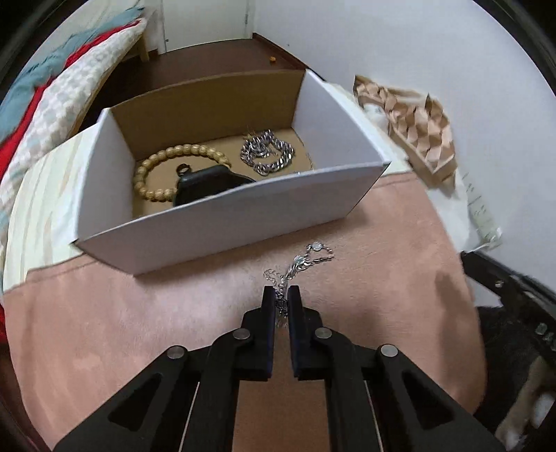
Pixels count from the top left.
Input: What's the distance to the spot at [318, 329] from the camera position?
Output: 7.5 cm
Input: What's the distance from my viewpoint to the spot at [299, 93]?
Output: 16.6 cm
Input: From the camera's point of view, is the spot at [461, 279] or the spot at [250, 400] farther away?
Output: The spot at [461, 279]
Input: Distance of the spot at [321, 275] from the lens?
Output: 14.9 cm
